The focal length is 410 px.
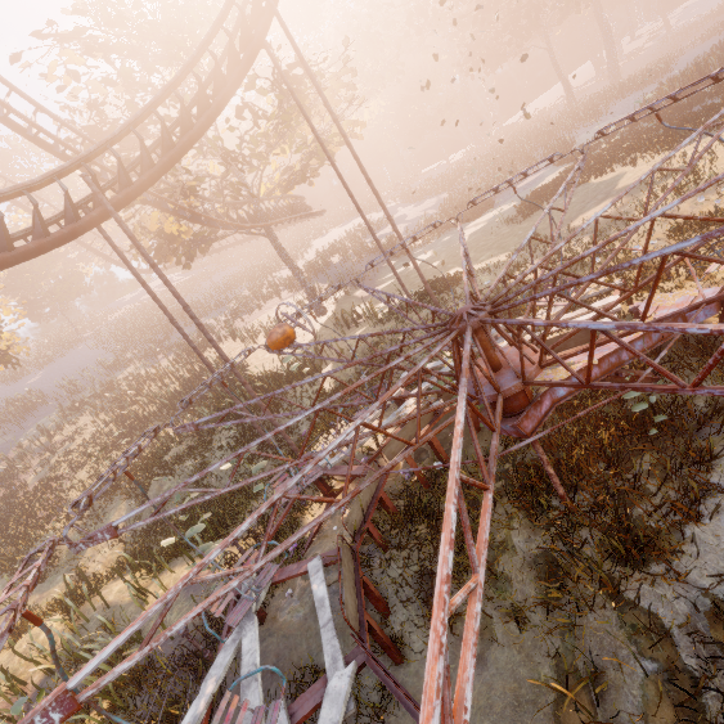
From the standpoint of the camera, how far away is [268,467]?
14.3 m

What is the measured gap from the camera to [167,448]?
58.6 ft

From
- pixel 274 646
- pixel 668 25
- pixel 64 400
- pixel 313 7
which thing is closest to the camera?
pixel 274 646

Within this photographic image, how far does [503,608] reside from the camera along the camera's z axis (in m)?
5.17

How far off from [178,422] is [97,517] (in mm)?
6643

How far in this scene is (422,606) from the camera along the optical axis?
632 centimetres

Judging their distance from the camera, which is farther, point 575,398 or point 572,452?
point 575,398

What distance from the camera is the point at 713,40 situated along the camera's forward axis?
43049 millimetres

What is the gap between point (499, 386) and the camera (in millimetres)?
4697

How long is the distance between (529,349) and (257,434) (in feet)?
41.4

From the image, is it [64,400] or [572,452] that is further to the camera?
[64,400]

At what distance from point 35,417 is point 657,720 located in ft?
141

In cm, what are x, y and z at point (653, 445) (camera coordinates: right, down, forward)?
(424, 122, 586)

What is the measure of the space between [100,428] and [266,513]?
20.7 m

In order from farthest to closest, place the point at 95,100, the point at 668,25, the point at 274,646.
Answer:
the point at 668,25, the point at 95,100, the point at 274,646

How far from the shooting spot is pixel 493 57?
48921mm

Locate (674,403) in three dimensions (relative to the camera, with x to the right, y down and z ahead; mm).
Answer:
(4973, 662, 6441)

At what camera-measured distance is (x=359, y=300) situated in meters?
26.3

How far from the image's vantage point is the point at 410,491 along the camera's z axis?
868 centimetres

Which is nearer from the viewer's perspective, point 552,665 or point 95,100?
point 552,665

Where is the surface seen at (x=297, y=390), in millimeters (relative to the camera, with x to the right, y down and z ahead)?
(-2544, 1148, 16403)

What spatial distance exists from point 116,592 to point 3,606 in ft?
23.2

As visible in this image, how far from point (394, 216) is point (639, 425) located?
4120cm
